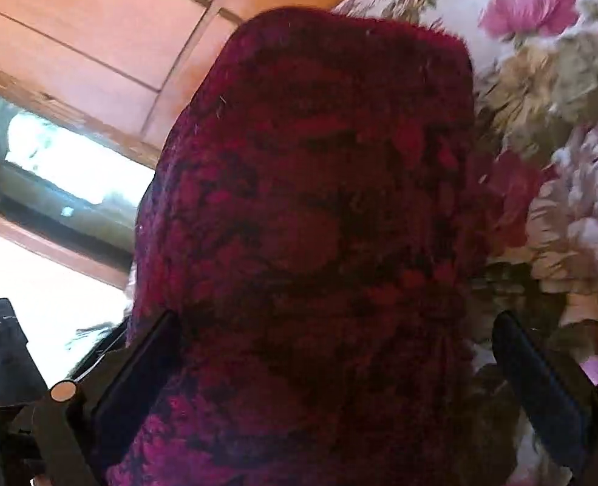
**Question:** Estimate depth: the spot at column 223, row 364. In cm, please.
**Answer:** roughly 10.4 cm

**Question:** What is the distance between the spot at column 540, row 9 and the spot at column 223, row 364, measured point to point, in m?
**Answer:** roughly 0.196 m

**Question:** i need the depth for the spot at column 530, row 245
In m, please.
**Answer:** roughly 0.110 m

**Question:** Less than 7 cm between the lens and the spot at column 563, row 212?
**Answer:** nope

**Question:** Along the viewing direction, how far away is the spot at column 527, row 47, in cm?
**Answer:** roughly 12.5 cm

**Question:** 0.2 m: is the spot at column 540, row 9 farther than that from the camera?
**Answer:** nope

